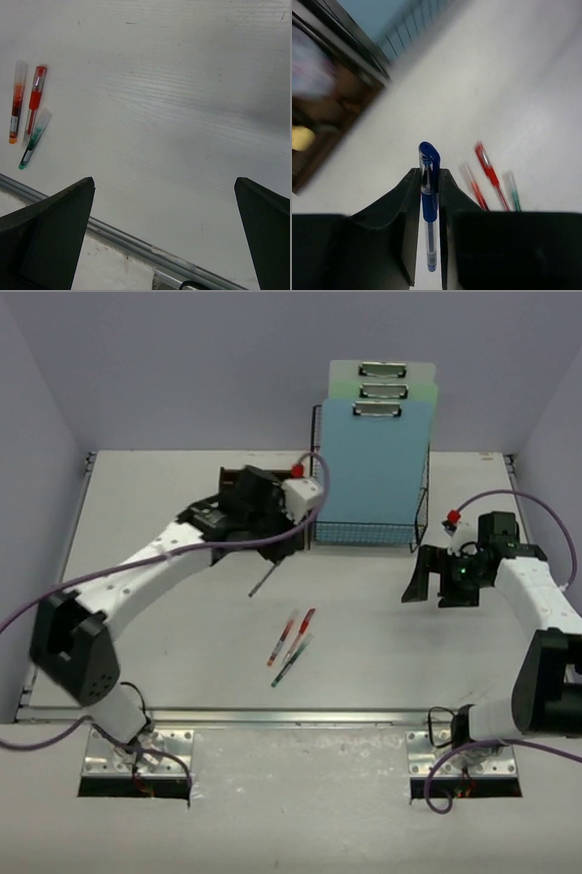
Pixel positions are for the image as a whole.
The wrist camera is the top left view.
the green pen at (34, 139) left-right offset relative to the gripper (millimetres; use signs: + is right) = -186
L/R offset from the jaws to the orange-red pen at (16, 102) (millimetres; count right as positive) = -205
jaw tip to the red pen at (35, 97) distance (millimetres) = 244
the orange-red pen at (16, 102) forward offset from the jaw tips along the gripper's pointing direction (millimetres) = 182
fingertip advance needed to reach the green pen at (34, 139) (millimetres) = 153
